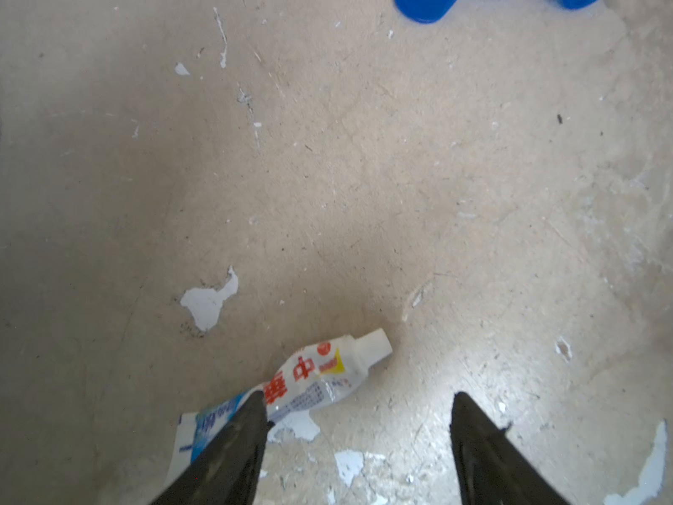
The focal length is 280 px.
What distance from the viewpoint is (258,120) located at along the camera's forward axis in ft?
0.471

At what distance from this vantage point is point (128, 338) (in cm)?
14.7

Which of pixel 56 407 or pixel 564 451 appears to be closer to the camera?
pixel 564 451

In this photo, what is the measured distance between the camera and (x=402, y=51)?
0.137m

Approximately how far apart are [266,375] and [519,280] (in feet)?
0.418

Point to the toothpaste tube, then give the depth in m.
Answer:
(311,384), 0.125 m

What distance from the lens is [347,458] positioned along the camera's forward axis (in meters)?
0.133

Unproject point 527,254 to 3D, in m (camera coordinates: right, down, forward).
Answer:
(0.091, 0.001, 0.127)

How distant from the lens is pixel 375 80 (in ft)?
0.452

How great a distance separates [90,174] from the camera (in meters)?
0.153

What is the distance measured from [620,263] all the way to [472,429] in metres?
0.113

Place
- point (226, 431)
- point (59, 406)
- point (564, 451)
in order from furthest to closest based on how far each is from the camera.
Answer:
1. point (59, 406)
2. point (564, 451)
3. point (226, 431)

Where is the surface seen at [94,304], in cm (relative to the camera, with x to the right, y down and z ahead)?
(-11.8, 2.4, 15.0)

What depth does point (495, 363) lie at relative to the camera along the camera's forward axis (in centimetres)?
12.7

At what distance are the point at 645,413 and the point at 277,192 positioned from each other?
19.6cm

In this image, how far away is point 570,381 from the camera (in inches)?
4.83

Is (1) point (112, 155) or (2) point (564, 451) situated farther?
(1) point (112, 155)

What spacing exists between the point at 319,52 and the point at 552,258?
0.147 meters
